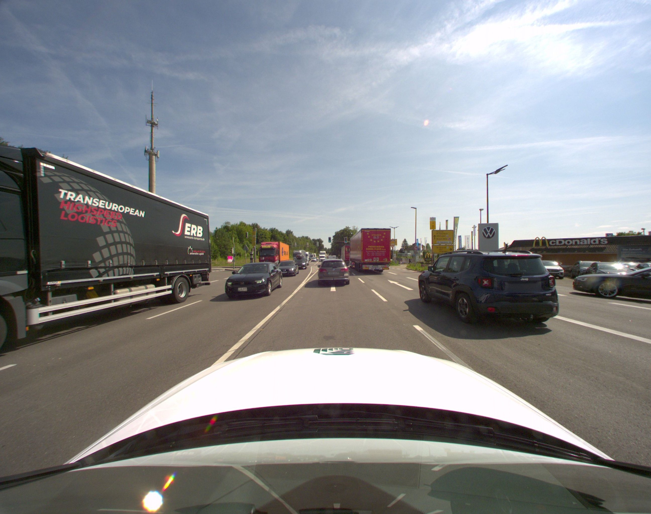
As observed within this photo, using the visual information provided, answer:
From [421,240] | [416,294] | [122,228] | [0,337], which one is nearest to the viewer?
[0,337]

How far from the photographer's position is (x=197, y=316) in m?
7.06

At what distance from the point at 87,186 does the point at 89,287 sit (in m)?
2.64

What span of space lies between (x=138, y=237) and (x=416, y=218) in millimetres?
34115

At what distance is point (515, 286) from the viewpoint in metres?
4.70

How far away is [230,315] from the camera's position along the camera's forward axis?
6.88m

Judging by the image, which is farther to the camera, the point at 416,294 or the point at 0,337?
the point at 416,294

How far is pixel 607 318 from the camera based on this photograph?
566cm

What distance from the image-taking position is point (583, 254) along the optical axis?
2861 centimetres

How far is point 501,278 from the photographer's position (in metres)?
4.76

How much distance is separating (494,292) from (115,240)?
366 inches

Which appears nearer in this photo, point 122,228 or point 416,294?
point 122,228

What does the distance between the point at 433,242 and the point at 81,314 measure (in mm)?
25734

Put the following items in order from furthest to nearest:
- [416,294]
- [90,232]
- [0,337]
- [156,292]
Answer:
1. [416,294]
2. [156,292]
3. [90,232]
4. [0,337]

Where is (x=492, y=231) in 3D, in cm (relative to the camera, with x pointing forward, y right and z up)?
(1816, 1208, 178)

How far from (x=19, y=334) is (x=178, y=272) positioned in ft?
16.3

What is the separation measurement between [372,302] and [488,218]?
16.7 m

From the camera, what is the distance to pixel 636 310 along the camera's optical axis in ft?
21.2

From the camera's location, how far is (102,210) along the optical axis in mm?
6280

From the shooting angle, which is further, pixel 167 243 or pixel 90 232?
pixel 167 243

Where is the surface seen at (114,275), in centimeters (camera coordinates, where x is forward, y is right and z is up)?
(653, -577, -54)

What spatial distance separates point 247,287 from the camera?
10.1 m

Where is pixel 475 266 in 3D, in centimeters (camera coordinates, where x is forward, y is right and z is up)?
(534, 319, -25)
